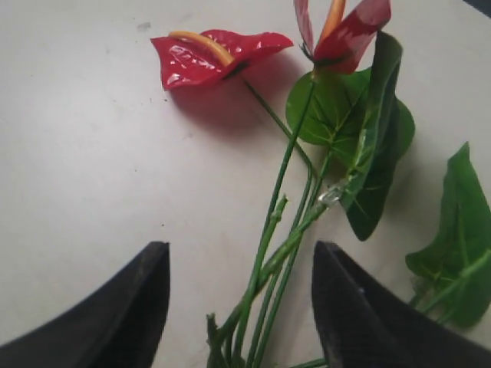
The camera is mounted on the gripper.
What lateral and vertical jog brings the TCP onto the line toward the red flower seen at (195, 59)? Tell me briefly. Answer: That's 1.2 inches left and 2.1 inches up.
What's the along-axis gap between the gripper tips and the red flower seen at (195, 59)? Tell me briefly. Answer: The red flower seen at (195, 59) is 6.0 inches ahead.
